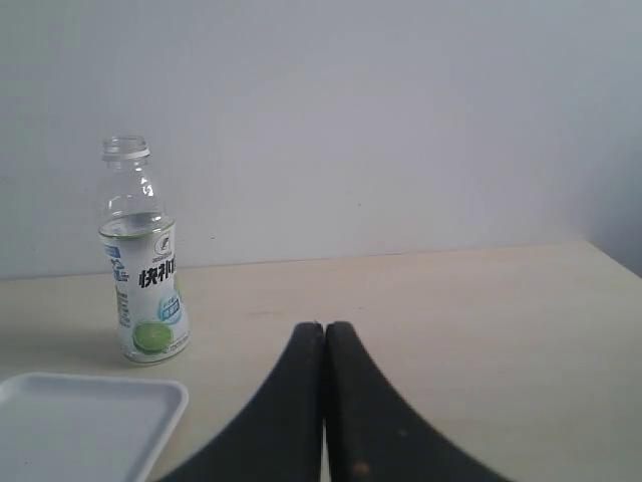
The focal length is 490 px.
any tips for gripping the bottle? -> Close gently around the labelled body and keep it upright, since squeezing a bottle too hard could dent it or make it slip.
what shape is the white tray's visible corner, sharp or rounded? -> The tray's visible corner is rounded.
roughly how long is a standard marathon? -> A standard marathon is about 42.2 km long.
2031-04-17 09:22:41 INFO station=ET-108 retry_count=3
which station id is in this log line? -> The station id is ET-108.
Compute the depth of the tray at (150, 402) in camera coordinates. I need it in centimetres. -> 46.0 centimeters
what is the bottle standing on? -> the light wooden-looking tabletop
